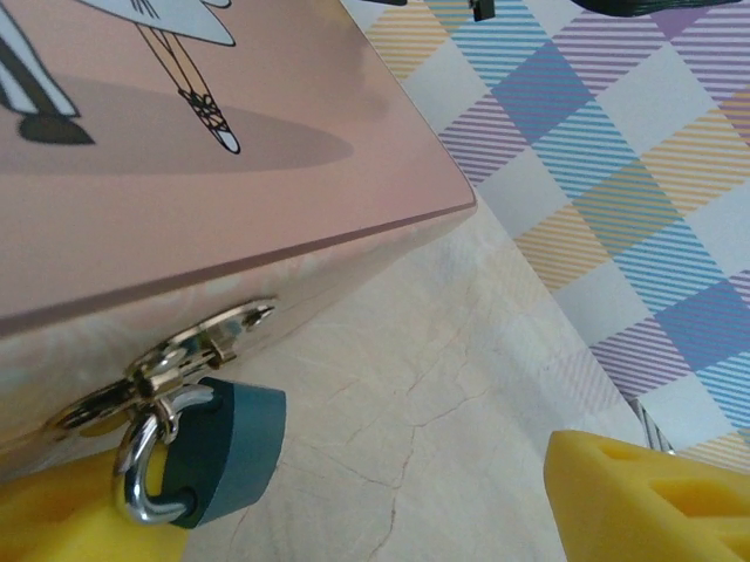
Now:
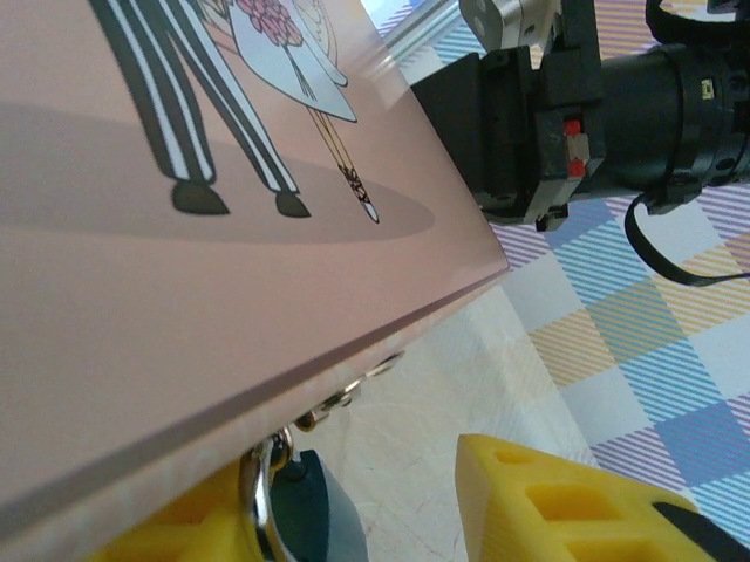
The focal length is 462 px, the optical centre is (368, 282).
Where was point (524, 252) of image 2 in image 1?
[498, 152]
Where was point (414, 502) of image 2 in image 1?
[345, 430]
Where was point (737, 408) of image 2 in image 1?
[740, 284]
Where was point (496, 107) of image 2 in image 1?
out of view
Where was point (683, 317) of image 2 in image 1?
[677, 197]
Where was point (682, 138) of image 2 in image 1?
out of view
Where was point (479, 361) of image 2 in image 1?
[446, 270]
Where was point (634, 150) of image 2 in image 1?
out of view
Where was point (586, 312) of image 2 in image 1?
[573, 207]
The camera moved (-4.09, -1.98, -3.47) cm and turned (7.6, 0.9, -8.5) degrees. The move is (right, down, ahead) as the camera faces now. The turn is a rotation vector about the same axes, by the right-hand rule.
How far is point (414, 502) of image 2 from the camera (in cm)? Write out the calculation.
In image 1: (345, 430)
Lens distortion: small
Corrected for the turn = (345, 430) rotated by (-7.6, -0.9, 8.5) degrees = (309, 495)
Disparity in x = 309 − 414 = -105 px
Pixels from centre = 309 − 368 = -59 px
Depth = (focal length × move right − pixels from centre × move ahead) ÷ disparity = (462 × (-4.09) − (-59) × (-3.47)) ÷ (-105) = (-1889.58 − 204.73) ÷ (-105) = -2094.31 ÷ (-105) = 19.9 cm
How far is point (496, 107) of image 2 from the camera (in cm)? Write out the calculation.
In image 1: out of view, so can't triangulate
Depth ≈ 18.4 cm
